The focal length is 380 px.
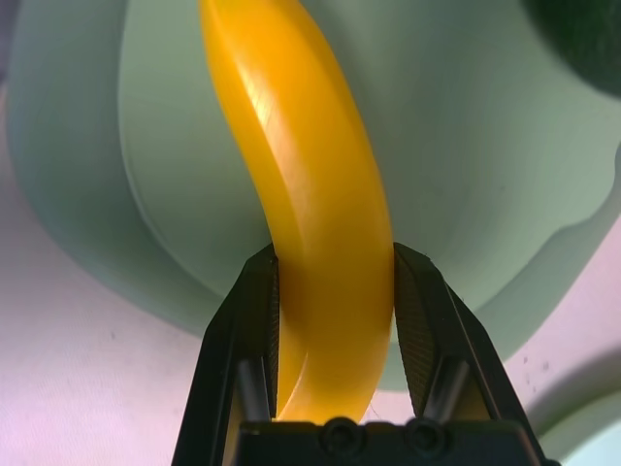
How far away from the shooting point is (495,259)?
0.485 feet

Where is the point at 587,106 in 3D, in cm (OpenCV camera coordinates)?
(9.9, -4.5, 13.3)

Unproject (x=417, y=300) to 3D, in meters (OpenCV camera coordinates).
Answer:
(0.027, 0.017, 0.093)

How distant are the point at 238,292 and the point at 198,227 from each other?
0.043m

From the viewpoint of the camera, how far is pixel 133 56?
0.110m

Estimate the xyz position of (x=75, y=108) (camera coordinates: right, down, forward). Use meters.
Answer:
(-0.068, -0.037, 0.111)

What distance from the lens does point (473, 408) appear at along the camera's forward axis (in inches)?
2.82

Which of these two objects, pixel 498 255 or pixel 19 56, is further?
pixel 498 255

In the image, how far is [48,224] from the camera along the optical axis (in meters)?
0.119

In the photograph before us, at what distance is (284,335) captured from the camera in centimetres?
11.5

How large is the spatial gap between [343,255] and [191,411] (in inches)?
2.11

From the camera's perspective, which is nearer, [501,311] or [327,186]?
[327,186]

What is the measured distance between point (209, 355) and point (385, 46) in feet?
0.340

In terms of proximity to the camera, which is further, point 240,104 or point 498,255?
point 498,255

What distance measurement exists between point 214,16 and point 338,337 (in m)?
0.090

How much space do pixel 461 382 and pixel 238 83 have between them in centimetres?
8.4

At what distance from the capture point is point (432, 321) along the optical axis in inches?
3.32

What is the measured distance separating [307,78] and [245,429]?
7.7cm

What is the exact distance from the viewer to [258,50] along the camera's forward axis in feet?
0.298

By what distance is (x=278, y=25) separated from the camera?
9.0 centimetres

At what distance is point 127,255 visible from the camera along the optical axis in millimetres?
127
